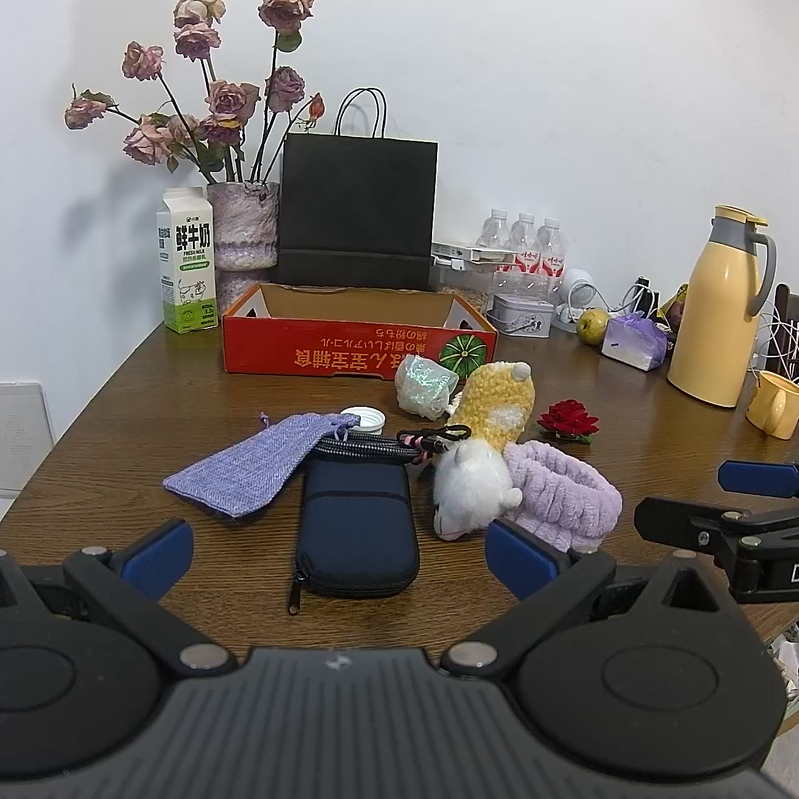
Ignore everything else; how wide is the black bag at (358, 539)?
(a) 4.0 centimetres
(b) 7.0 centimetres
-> b
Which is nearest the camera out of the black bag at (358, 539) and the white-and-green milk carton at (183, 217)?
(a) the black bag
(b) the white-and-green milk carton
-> a
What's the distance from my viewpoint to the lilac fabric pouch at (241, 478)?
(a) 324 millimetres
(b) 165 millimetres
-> a
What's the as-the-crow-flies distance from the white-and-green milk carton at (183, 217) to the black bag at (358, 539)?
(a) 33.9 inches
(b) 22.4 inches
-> b
